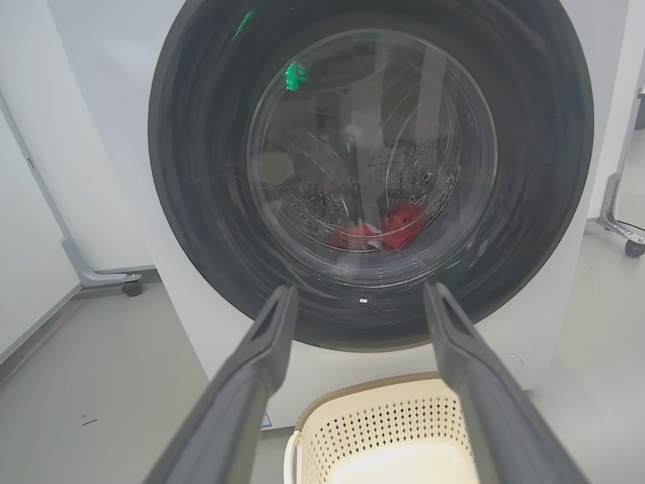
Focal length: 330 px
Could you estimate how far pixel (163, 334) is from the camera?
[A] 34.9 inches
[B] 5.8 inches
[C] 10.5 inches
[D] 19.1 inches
A
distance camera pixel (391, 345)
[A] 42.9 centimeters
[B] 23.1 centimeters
A
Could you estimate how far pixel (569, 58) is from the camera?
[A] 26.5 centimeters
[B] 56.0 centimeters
A
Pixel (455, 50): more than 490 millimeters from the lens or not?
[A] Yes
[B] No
B
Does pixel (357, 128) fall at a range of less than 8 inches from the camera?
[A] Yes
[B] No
B
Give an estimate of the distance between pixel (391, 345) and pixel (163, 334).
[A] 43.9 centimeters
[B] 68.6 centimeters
B
